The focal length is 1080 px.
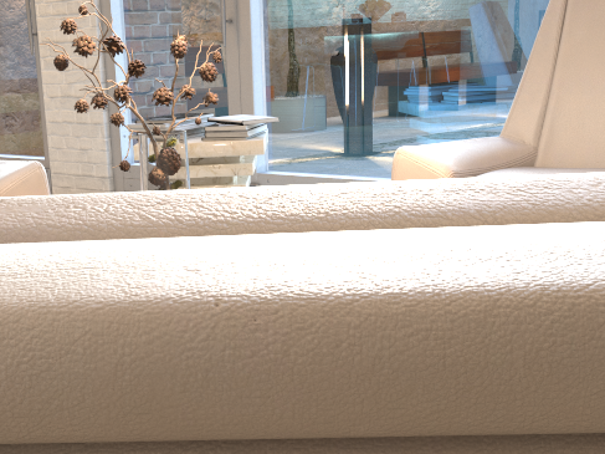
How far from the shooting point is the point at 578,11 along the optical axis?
3.78 m

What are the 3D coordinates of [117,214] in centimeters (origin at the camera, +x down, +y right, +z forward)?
(-1, -15, 87)

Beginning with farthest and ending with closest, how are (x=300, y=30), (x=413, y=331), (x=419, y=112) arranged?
(x=300, y=30)
(x=419, y=112)
(x=413, y=331)

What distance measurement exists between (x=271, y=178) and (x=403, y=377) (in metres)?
4.73

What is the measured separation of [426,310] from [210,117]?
13.0 feet

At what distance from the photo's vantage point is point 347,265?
666mm

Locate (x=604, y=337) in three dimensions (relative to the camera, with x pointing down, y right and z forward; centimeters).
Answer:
(6, 17, 61)

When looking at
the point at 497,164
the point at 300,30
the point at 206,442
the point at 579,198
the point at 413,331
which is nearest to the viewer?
the point at 413,331

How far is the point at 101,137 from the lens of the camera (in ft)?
19.9

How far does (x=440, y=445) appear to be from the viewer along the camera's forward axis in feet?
2.16

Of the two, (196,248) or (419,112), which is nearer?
(196,248)

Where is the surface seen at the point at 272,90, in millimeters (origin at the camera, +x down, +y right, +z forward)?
(-646, -149, 5326)

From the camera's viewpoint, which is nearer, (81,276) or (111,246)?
(81,276)

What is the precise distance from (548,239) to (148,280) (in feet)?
0.84

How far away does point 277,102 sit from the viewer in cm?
532

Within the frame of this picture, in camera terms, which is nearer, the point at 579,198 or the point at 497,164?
the point at 579,198

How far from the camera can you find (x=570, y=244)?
0.69 metres

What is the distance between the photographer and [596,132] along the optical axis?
12.1ft

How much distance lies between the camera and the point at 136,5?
19.2 ft

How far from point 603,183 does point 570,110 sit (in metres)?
2.91

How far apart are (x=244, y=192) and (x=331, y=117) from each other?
4.25 meters

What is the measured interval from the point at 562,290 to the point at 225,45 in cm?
481

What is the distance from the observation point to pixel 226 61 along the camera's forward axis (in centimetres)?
541
